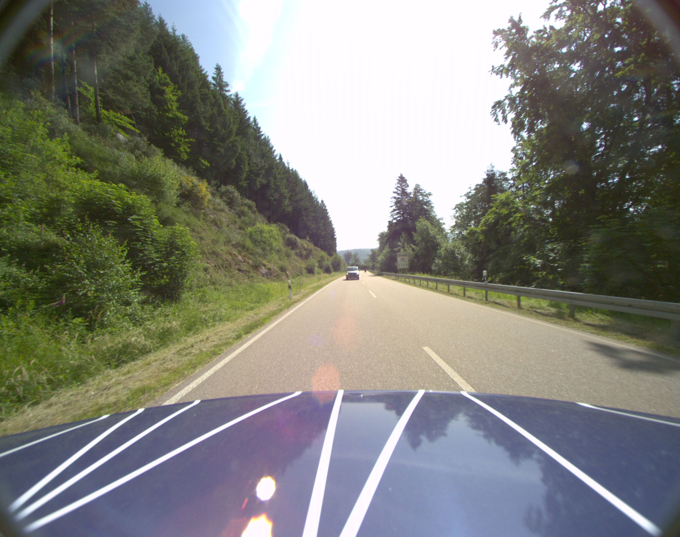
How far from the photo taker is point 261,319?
27.9 feet

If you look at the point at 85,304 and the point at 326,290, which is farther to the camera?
the point at 326,290

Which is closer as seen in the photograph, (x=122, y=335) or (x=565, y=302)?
(x=122, y=335)

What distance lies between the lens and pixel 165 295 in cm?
876

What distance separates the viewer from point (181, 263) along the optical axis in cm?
881

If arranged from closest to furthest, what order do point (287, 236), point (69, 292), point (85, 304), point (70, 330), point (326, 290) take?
point (70, 330)
point (85, 304)
point (69, 292)
point (326, 290)
point (287, 236)

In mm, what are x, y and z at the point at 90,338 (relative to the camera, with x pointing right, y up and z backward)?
(-5699, -1536, -5432)

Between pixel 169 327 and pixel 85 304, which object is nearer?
pixel 85 304

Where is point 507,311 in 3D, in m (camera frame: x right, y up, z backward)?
(5.93, -1.43, -8.50)

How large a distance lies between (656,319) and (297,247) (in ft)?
156

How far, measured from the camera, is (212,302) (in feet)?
34.2

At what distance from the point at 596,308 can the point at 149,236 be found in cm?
1346

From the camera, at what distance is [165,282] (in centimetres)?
895

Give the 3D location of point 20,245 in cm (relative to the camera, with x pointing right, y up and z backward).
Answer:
(-920, 73, -684)

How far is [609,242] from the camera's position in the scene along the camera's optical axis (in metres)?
7.91

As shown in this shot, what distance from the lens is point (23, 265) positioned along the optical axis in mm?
6176

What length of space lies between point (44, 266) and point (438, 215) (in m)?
79.8

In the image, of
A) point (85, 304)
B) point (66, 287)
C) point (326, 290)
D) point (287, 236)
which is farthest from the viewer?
point (287, 236)

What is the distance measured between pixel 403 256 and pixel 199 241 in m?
24.7

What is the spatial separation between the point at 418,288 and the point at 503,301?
7.08 meters

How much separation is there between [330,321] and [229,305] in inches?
226

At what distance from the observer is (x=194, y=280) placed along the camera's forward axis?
9.51 m

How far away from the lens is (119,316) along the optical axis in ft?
18.8
